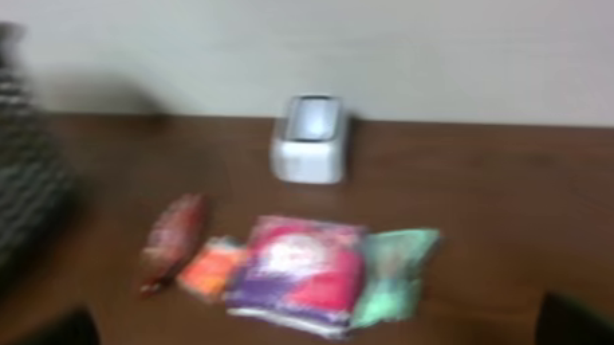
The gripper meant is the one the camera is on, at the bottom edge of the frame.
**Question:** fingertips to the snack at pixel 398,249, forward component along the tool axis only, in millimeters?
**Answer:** Approx. 336 millimeters.

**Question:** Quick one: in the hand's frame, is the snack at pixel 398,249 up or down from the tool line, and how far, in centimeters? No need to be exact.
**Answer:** Go 20 centimeters down.

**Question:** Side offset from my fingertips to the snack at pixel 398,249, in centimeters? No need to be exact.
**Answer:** Approximately 10 centimeters right.

